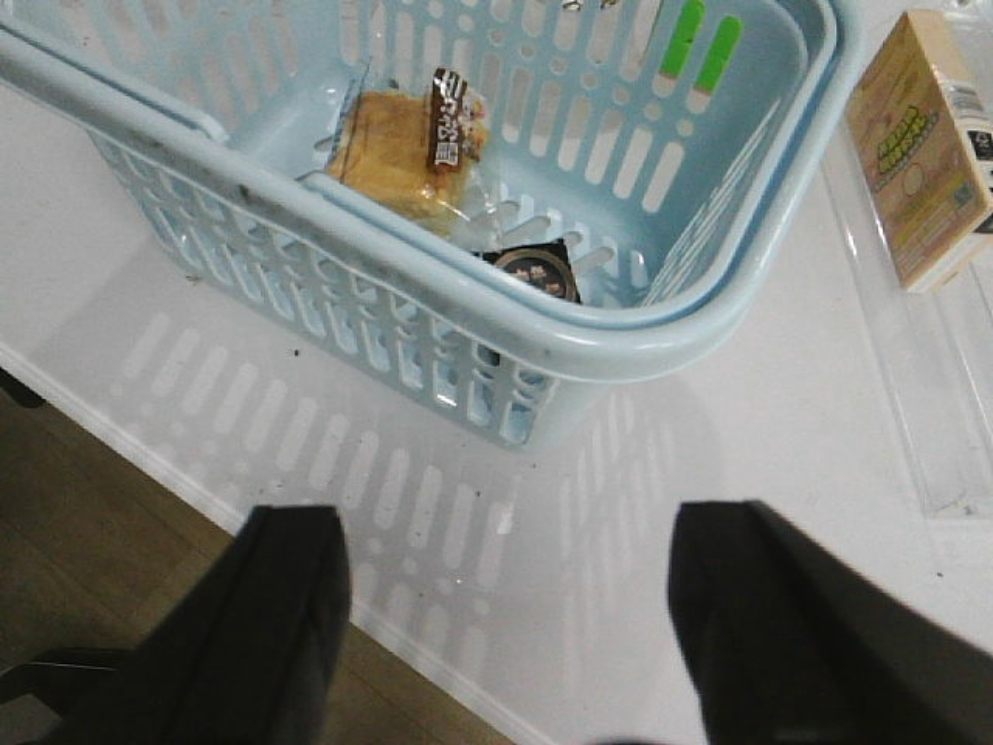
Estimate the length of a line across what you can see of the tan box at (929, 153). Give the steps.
Real size: about 15.6 cm
Edges: (891, 31), (964, 264)
Size in the image = sqrt((964 - 891)^2 + (264 - 31)^2) = 244 px
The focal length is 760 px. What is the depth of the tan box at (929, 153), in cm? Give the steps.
Depth = focal length * real size / size in the image = 760 * 15.6 / 244 = 48.6 cm
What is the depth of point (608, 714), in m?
0.348
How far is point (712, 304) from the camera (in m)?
0.234
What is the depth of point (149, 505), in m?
1.135
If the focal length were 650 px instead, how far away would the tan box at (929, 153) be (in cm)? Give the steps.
Depth = focal length * real size / size in the image = 650 * 15.6 / 244 = 41.6 cm
